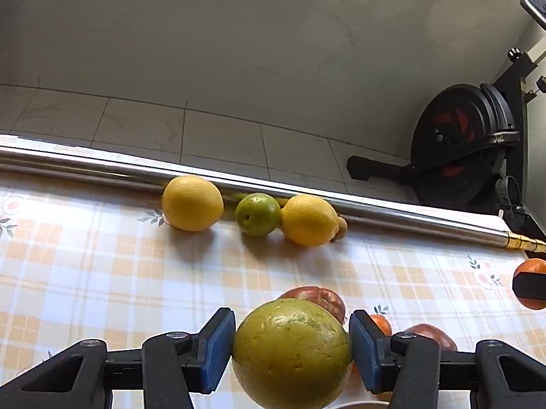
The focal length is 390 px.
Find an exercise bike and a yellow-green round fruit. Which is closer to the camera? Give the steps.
Exercise bike: pixel (471, 133), depth ≈ 123.5 cm
Yellow-green round fruit: pixel (258, 212), depth ≈ 40.5 cm
Compare the depths: 40.5 < 123.5
Answer: yellow-green round fruit
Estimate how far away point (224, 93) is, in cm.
140.5
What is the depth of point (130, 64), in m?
1.242
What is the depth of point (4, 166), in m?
0.342
